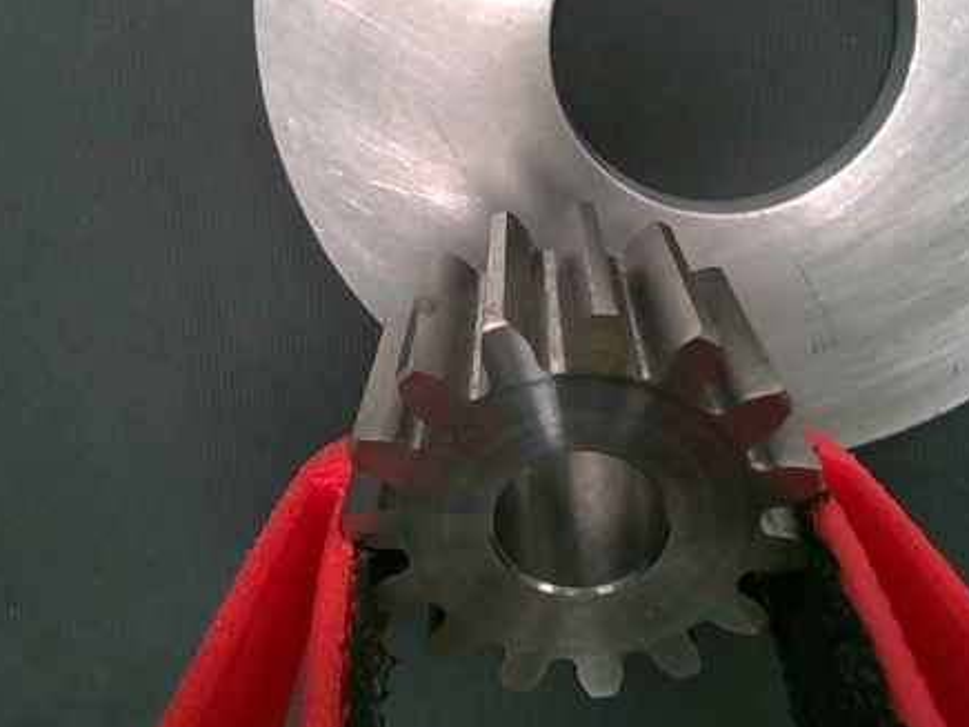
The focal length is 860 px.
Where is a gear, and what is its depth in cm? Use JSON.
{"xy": [581, 452], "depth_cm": 7.7}
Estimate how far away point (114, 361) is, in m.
0.150
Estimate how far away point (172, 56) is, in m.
0.132
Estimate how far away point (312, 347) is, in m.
0.145
